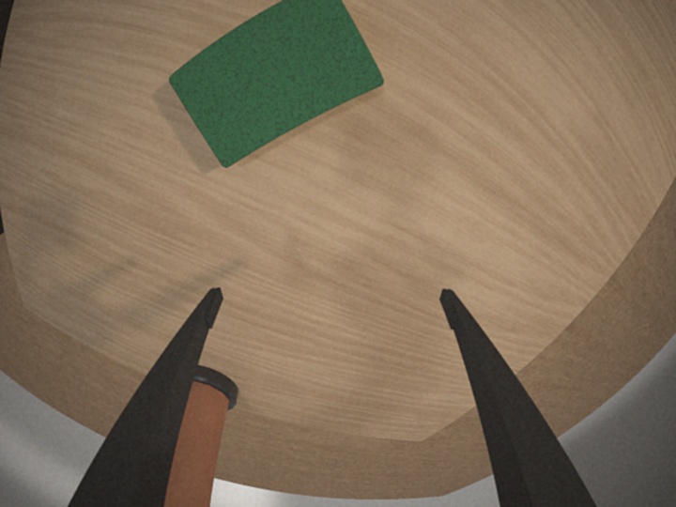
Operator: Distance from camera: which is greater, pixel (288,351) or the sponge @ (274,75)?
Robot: pixel (288,351)
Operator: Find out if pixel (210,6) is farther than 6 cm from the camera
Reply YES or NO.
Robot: YES
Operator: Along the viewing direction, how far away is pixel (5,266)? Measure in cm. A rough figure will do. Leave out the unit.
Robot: 110
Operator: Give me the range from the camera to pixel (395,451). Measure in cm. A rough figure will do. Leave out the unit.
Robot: 226
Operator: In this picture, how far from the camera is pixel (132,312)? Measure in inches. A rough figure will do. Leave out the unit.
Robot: 11
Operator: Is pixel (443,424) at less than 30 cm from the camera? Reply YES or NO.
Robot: NO
